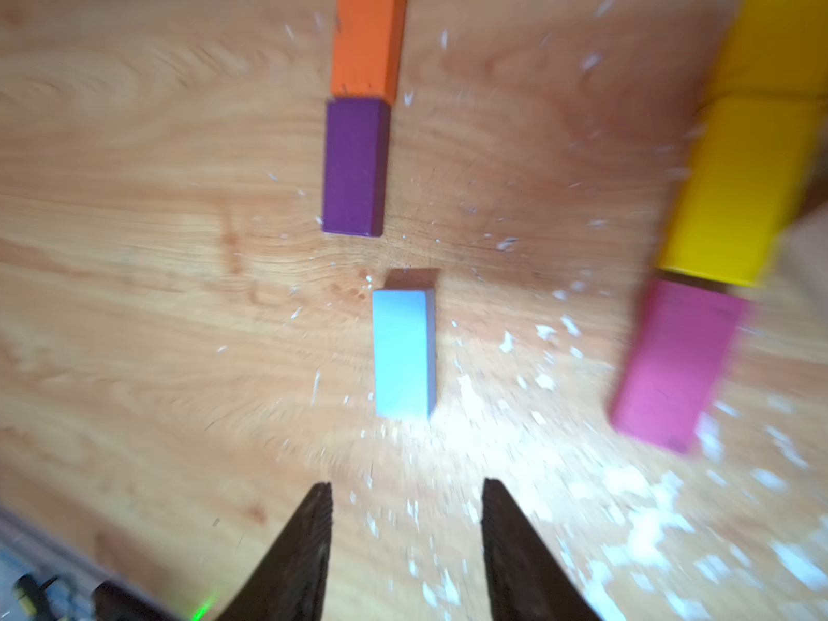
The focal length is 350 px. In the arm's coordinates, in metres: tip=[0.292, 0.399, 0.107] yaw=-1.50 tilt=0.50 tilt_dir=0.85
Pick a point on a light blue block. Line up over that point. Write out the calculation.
Light blue block: pixel (403, 356)
Going straight down, the gripper lands at: (475, 389)
Error right in the picture ≈ -0.033 m
Error up in the picture ≈ 0.017 m
Picture right, in the arm's axes = (cos(yaw), sin(yaw)) = (cos(-1.50), sin(-1.50)) = (0.071, -0.997)
Picture up, in the arm's axes = (-sin(yaw), cos(yaw)) = (0.997, 0.071)
Move = error right × picture right + error up × picture up = -0.033 × (0.071, -0.997) + 0.017 × (0.997, 0.071) = (0.015, 0.034) m
New position = tip + move = (0.292, 0.399) + (0.015, 0.034) = (0.307, 0.433) m
Distance to move = √(0.015² + 0.034²) = 0.037 m
Lined up before moving (within 0.02 m)? 0.037 ≥ 0.02, so no
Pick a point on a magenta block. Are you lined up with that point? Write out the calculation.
Magenta block: pixel (674, 361)
Going straight down, the gripper lands at: (475, 389)
Error right in the picture ≈ 0.079 m
Error up in the picture ≈ 0.025 m
Picture right, in the arm's axes = (cos(yaw), sin(yaw)) = (cos(-1.50), sin(-1.50)) = (0.071, -0.997)
Picture up, in the arm's axes = (-sin(yaw), cos(yaw)) = (0.997, 0.071)
Move = error right × picture right + error up × picture up = 0.079 × (0.071, -0.997) + 0.025 × (0.997, 0.071) = (0.031, -0.077) m
New position = tip + move = (0.292, 0.399) + (0.031, -0.077) = (0.323, 0.322) m
Distance to move = √(0.031² + (-0.077)²) = 0.083 m
Lined up (within 0.02 m)? 0.083 ≥ 0.02, so no
